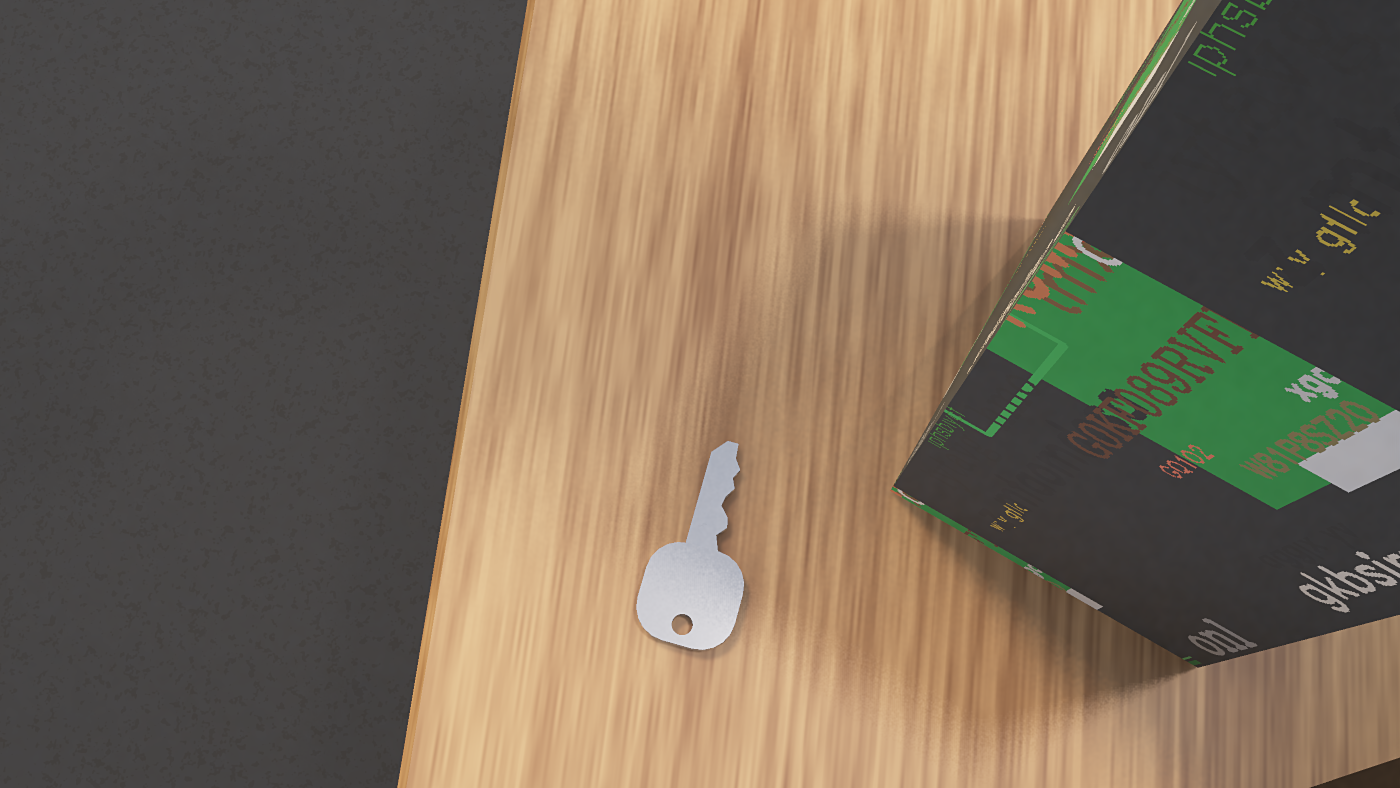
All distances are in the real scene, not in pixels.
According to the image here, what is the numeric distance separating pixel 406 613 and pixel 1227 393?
79.3 centimetres

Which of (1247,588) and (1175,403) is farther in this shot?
(1247,588)

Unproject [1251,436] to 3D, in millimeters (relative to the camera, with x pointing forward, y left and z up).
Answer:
(173, -66, -5)

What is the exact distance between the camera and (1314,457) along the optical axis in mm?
168

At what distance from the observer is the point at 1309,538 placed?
0.19 meters

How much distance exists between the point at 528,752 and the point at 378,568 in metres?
0.67

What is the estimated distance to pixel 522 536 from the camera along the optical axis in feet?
0.91

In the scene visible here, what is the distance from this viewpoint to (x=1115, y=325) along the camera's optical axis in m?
0.17

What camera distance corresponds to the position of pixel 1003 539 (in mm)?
268

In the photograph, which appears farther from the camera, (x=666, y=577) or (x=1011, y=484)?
(x=666, y=577)

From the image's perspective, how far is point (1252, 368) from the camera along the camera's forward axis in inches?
6.21

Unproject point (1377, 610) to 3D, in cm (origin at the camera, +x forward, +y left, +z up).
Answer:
(19.9, -9.3, -3.0)

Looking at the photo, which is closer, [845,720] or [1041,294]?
[1041,294]

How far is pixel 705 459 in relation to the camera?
0.28m

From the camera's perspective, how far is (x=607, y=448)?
28.3cm

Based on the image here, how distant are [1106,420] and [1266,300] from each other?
5.0 centimetres

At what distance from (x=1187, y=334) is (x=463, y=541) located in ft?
0.52

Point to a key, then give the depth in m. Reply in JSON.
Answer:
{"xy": [696, 569], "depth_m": 0.274}
